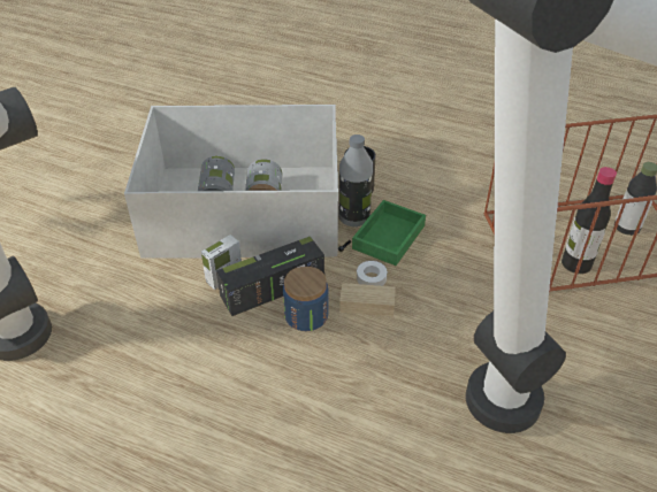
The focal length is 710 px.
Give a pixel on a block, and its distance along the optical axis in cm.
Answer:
[367, 299], 131.6 cm

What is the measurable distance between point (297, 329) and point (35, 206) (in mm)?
690

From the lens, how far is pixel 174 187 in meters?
1.602

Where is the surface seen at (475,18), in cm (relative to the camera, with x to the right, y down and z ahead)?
(45.8, -70.6, 221.0)

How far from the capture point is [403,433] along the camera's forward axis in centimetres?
114.7

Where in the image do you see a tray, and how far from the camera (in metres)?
(389, 232), 1.492 metres

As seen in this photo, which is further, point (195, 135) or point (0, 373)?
point (195, 135)

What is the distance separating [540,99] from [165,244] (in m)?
0.907

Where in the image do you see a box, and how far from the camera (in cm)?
[220, 258], 134.0 cm

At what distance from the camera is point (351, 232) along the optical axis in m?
1.497

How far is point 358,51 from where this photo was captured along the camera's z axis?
6.769 ft

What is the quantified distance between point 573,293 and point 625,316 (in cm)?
10.1

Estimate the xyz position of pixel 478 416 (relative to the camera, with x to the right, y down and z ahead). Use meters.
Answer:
(0.243, 0.278, 1.153)

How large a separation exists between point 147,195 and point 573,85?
121.3 cm

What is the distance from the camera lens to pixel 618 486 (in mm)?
1081

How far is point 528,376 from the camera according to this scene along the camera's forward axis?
1047 millimetres

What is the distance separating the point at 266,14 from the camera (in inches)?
88.03

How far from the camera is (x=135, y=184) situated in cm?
138.6
